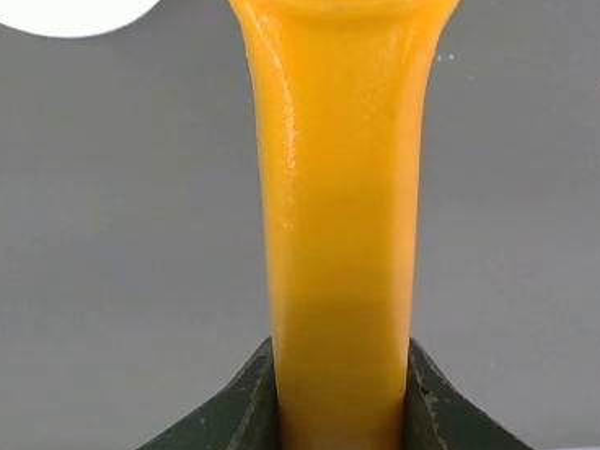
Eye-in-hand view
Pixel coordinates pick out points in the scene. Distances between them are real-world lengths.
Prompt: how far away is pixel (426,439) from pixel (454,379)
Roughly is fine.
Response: about 375 mm

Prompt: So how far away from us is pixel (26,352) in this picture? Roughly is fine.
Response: about 342 mm

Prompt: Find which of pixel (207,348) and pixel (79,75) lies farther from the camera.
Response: pixel (207,348)

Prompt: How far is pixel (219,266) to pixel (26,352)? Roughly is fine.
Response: about 113 mm

